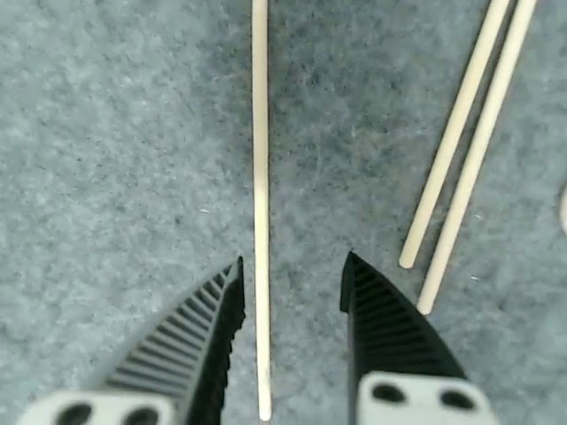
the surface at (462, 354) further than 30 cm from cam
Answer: No.
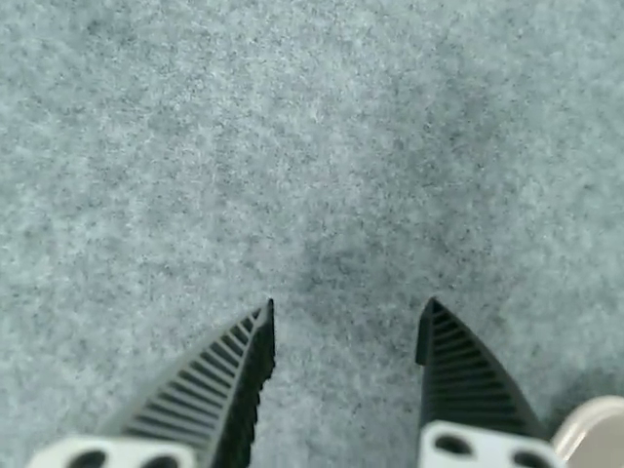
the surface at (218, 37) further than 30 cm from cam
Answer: No.
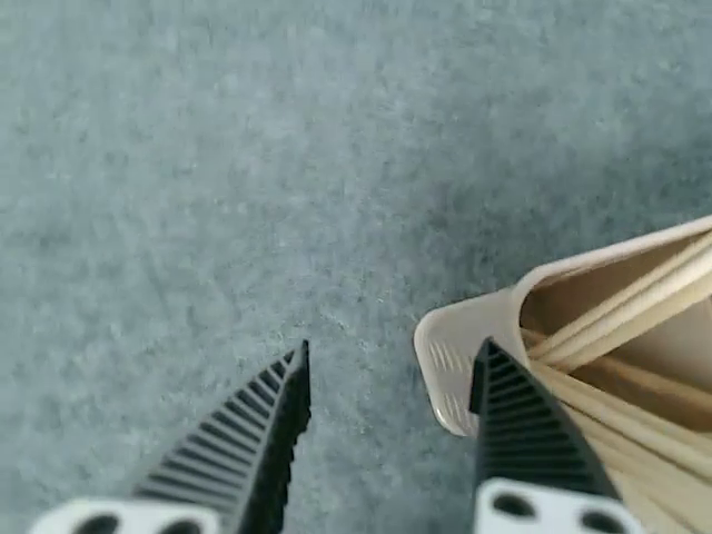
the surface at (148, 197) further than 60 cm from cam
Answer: No.
